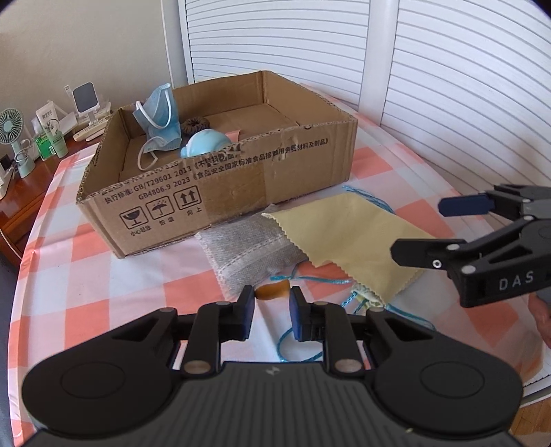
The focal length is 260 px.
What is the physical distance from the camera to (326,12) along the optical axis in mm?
361

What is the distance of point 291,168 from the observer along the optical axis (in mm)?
217

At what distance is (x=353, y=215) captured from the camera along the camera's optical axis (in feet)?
0.699

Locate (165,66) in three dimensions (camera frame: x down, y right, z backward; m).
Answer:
(-0.624, -0.409, -0.777)

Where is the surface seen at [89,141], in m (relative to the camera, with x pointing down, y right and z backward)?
(-0.231, -0.479, -0.517)

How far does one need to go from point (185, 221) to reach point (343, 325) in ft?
0.549

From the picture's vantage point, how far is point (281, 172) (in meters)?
0.216

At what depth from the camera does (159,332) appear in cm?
7.2

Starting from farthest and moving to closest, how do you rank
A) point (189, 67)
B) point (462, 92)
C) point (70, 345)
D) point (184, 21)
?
point (189, 67) → point (184, 21) → point (462, 92) → point (70, 345)

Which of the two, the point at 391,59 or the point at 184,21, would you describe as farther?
the point at 184,21

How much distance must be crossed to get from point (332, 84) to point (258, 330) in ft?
1.644

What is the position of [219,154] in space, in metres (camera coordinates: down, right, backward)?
(-0.055, -0.039, -0.182)

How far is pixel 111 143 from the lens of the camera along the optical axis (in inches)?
10.19

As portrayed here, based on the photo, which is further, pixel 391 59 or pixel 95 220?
pixel 391 59

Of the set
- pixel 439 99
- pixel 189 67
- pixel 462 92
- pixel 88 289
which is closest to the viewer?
pixel 88 289

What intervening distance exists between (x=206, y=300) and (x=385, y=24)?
1.485ft

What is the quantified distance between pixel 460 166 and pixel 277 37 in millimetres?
485

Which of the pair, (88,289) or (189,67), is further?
(189,67)

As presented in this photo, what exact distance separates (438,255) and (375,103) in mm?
371

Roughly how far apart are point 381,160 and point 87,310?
14.26 inches

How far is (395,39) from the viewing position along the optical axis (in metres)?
0.288

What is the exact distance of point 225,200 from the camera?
215 millimetres

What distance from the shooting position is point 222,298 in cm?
18.7
